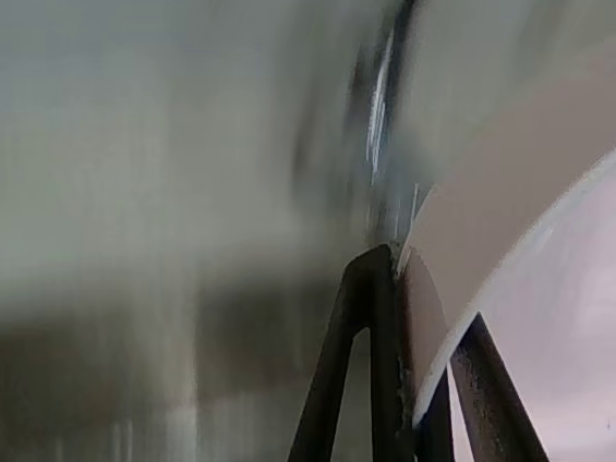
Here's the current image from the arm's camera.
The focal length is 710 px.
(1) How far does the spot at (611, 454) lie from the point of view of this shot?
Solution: 17.7cm.
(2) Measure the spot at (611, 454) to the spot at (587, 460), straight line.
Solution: 0.6cm.
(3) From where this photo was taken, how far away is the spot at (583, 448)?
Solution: 17.8cm.
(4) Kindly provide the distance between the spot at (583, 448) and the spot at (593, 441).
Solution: 0.3cm.
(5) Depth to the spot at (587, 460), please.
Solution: 17.7cm.
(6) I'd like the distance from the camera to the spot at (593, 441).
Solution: 17.8cm.
